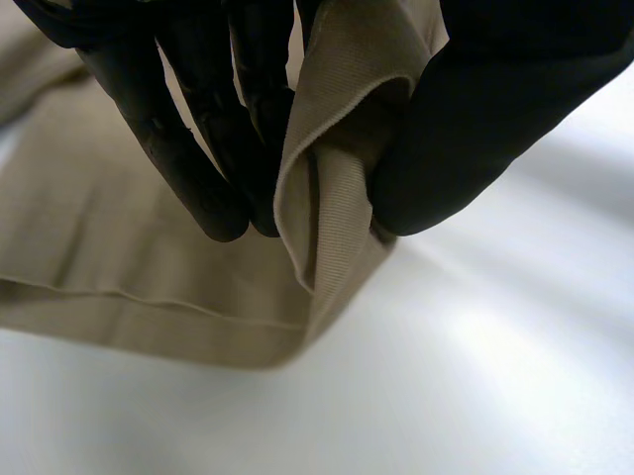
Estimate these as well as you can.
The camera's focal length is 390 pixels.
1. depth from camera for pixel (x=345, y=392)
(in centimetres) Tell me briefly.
The estimated depth of pixel (x=345, y=392) from the camera is 18.6 centimetres.
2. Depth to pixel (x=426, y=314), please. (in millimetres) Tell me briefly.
Seen from the camera, pixel (x=426, y=314) lies at a depth of 199 millimetres.
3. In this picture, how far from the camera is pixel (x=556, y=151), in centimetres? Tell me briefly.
The estimated depth of pixel (x=556, y=151) from the camera is 22.8 centimetres.
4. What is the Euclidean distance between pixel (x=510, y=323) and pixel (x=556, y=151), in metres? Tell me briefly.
In the real scene, pixel (x=510, y=323) and pixel (x=556, y=151) are separated by 0.108 metres, point to point.
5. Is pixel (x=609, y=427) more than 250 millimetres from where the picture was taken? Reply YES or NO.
NO
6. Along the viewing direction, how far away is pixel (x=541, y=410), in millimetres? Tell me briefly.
In this image, the depth of pixel (x=541, y=410) is roughly 184 millimetres.
